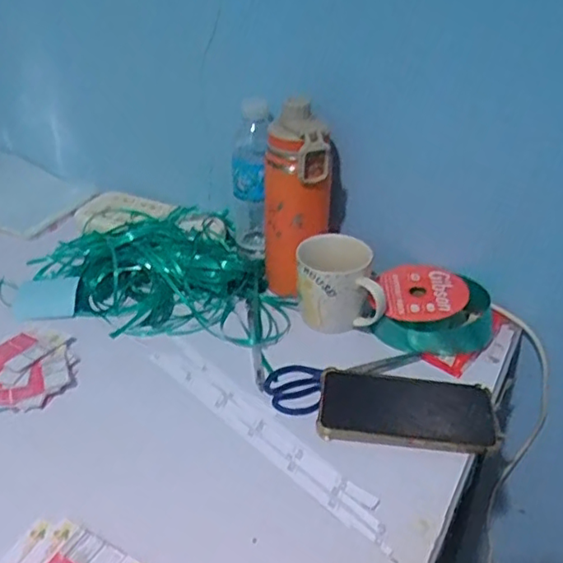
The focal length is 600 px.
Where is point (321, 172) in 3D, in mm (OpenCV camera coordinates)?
(45, -122, 671)

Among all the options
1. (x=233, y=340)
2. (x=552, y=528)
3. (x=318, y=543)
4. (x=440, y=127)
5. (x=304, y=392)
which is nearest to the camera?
(x=318, y=543)

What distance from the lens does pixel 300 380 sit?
635 millimetres

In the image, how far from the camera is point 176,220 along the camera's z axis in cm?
85.5

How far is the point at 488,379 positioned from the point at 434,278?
0.132m

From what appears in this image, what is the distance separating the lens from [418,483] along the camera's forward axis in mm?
527

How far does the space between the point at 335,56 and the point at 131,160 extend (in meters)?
0.472

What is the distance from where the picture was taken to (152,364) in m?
0.654

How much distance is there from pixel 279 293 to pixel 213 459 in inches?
10.54

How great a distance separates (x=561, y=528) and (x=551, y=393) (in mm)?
231

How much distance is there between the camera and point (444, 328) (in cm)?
65.0

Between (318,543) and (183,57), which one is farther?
(183,57)

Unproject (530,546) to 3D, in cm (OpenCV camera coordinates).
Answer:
(37.2, 39.6, 89.8)

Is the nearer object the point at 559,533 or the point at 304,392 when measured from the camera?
the point at 304,392

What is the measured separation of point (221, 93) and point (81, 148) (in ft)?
1.076

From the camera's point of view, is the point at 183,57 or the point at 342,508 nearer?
the point at 342,508

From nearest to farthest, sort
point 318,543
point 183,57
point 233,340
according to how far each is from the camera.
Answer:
1. point 318,543
2. point 233,340
3. point 183,57

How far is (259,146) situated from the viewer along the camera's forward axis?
72.5cm

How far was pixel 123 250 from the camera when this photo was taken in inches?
30.02

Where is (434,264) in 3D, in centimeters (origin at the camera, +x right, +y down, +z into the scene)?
(18.8, -2.1, 74.0)

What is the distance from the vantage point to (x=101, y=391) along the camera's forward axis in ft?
2.039

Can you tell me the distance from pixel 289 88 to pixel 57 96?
1.502ft

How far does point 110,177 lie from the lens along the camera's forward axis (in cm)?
99.1
